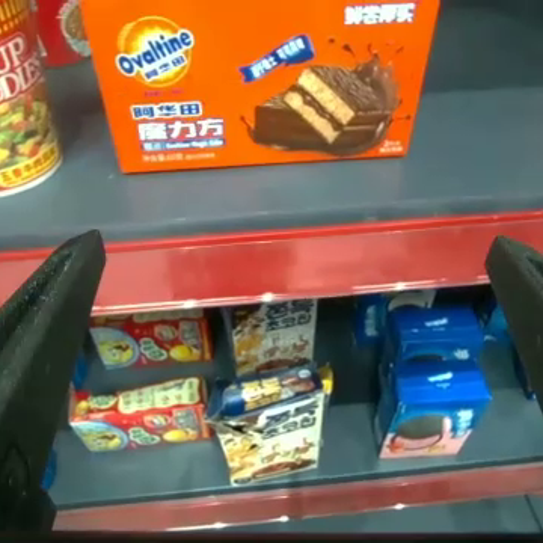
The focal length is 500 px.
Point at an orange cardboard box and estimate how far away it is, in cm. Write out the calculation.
Location: (272, 82)
Edges: (100, 86), (421, 86)
Size in the image = 421 - 100 = 321 px
True size ≈ 17.4 cm
Distance = focal length × true size / size in the image = 500 × 17.4 / 321 = 27.1 cm
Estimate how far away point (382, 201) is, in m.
0.279
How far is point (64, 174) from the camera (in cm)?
30.1
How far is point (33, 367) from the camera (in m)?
0.088
